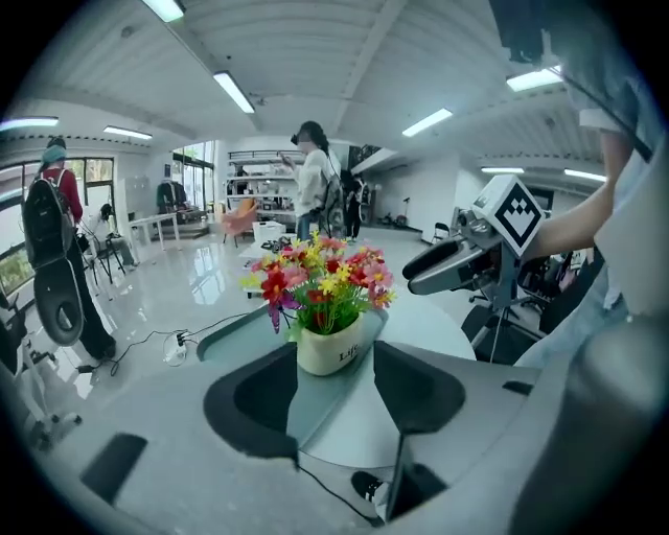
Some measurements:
> For this image, determine the depth of the pot. Report lengths in meters.
0.20 meters
> Need depth of the spot at (340, 353) from the camera. Report lengths in meters.
0.20 meters
> Depth check: which is nearer the camera, the spot at (282, 191) or the spot at (268, 236)?
The spot at (268, 236)
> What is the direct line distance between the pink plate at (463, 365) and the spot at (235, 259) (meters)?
I can't spot any pink plate.
